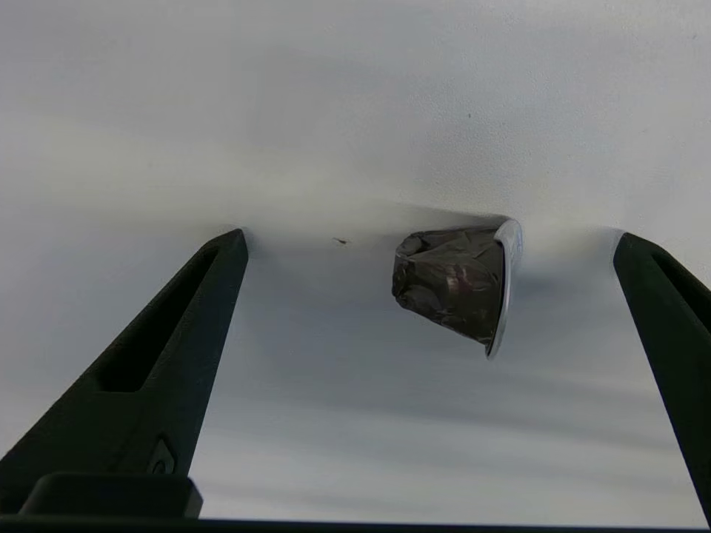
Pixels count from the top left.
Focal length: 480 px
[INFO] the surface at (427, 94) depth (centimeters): 10.1
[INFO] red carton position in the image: Can't see any red carton
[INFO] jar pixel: Not in the image
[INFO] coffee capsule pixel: (455, 287)
